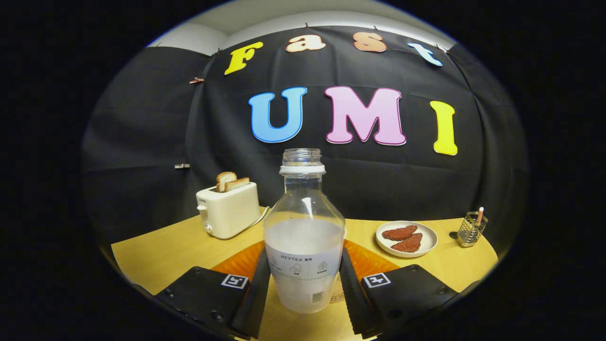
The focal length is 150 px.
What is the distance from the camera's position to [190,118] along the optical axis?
833mm

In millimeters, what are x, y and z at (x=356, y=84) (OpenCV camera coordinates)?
(218, -475, 552)

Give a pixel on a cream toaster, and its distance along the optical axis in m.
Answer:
[229, 213], 0.397 m

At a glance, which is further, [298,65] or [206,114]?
[206,114]

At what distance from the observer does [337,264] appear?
99 mm

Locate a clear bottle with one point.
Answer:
[303, 237]

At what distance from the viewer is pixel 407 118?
0.516 meters

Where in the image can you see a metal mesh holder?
[471, 229]

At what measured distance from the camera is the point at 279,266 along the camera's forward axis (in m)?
0.090

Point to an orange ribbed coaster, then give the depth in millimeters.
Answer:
[239, 262], 91 millimeters

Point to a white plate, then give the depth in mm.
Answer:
(428, 239), 310 mm

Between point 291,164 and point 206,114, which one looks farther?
point 206,114

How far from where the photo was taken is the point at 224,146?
2.627 feet

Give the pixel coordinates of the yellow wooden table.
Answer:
(160, 255)

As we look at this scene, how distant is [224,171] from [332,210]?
0.890m

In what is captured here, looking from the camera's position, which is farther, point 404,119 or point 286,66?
point 286,66

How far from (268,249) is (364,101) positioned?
2.253 feet

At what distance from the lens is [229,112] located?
29.97 inches

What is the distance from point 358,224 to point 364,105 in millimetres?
548

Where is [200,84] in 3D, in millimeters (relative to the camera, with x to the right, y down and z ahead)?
(-875, -860, 801)

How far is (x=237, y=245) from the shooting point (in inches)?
14.40

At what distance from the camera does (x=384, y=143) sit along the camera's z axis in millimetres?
567

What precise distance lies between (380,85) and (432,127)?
314 millimetres
